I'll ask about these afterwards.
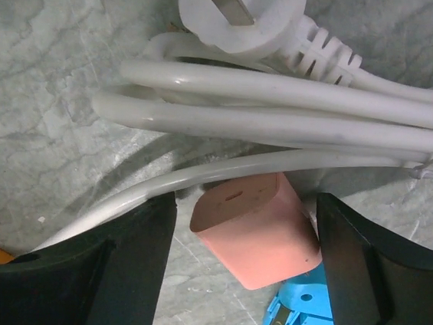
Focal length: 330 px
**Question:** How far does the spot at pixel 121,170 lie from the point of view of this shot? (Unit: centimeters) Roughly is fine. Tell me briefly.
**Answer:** About 16 cm from the camera.

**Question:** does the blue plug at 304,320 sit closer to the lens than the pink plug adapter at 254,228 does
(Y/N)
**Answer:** N

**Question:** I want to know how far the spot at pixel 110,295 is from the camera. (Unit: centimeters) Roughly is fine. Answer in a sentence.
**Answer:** The spot at pixel 110,295 sits about 9 cm away.

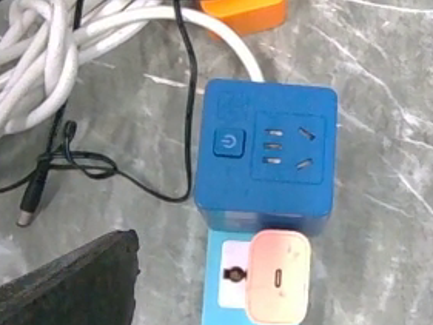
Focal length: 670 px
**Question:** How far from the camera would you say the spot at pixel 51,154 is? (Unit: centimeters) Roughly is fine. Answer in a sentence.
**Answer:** I'd estimate 37 cm.

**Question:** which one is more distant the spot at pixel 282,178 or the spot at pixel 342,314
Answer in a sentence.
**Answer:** The spot at pixel 342,314 is further away.

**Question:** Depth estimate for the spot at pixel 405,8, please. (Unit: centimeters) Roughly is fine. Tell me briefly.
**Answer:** Maybe 40 cm.

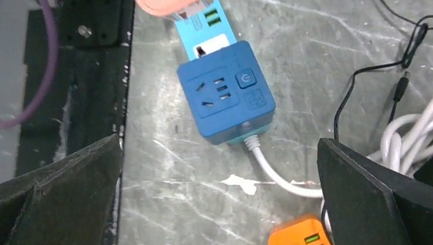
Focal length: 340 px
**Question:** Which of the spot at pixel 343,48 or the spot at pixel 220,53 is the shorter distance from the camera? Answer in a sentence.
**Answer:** It looks like the spot at pixel 220,53 is nearer.

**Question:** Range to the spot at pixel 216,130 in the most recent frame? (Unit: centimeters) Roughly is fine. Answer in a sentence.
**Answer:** It's about 24 cm away.

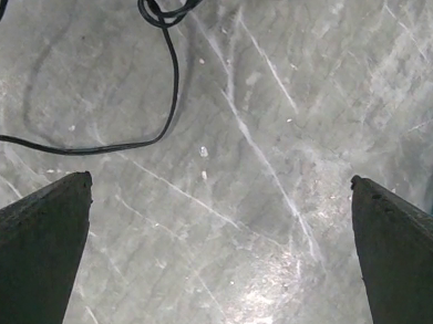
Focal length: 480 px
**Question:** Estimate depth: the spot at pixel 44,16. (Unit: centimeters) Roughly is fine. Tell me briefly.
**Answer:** Estimated at 25 cm.

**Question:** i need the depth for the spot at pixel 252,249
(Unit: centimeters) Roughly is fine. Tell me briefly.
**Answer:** Depth: 27 cm.

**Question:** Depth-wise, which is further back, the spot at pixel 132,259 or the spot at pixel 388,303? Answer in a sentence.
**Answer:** The spot at pixel 132,259 is the farther one.

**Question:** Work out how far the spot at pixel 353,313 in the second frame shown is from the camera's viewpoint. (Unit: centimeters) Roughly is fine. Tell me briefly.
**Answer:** 36 cm, roughly.

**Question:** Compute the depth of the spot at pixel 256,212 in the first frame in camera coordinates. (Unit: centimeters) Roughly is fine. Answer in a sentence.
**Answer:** It's roughly 12 cm from the lens.

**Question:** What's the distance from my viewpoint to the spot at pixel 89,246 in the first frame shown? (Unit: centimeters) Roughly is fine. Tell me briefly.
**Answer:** Looks like 9 cm.

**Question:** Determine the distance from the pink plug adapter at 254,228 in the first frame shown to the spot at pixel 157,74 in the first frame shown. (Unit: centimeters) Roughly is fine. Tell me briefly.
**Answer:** Estimated: 7 cm.

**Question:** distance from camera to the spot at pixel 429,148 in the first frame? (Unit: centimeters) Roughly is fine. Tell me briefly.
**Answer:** Estimated at 9 cm.

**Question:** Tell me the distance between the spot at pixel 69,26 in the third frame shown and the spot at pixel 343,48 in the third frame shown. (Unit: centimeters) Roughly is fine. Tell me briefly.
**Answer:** 29 cm

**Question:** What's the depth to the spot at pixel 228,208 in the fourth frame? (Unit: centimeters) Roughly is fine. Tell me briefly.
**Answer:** Approximately 27 cm.

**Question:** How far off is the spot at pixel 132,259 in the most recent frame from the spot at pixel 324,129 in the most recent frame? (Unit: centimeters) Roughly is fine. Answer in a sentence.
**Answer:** It comes to 13 cm.

